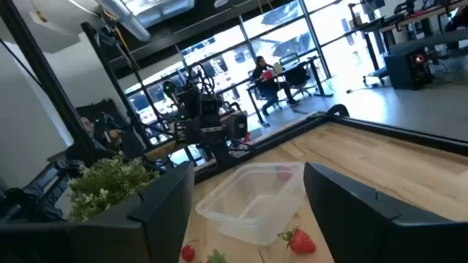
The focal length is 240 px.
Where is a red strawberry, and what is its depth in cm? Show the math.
Position in the image: (297, 239)
Opposite edges: (290, 247), (307, 234)
Span in the image = √((307 − 290)² + (247 − 234)²) = 21 px
Actual span ≈ 3.0 cm
Distance from the camera = focal length × actual span / span in the image = 240 × 3.0 / 21 = 34.3 cm
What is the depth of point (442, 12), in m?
2.737
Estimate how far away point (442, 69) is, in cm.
307.3
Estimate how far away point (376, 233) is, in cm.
6.4
